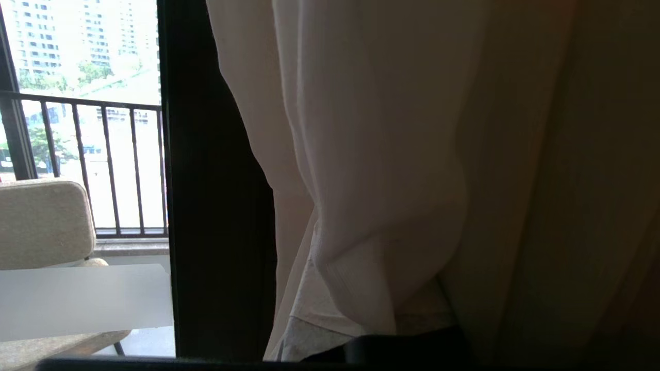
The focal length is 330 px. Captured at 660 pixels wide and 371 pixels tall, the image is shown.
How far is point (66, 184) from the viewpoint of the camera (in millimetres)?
1475

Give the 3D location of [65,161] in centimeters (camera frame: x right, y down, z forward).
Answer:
(-140.4, -15.9, 173.0)

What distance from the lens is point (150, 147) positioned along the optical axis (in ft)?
5.88

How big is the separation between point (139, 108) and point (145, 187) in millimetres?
436

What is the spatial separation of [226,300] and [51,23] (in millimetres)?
1914

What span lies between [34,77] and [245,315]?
1961 millimetres

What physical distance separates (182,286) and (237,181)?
0.13 m

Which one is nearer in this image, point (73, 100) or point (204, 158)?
point (204, 158)

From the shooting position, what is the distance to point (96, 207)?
1824mm

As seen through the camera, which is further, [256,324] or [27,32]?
[27,32]

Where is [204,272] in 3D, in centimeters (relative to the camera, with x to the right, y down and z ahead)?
(-13.8, 8.8, 35.8)

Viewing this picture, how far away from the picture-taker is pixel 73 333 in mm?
1213

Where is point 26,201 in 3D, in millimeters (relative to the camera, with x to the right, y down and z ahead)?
(-1298, 43, 1397)

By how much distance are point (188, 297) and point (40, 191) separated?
5.011ft

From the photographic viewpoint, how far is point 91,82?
167.3 cm

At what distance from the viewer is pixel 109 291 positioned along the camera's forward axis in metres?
1.41

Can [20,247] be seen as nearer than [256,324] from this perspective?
No

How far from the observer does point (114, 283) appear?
145.6 centimetres

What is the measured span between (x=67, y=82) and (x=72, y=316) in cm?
114.0

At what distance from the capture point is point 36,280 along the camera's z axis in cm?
144.4

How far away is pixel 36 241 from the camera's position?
1.45m
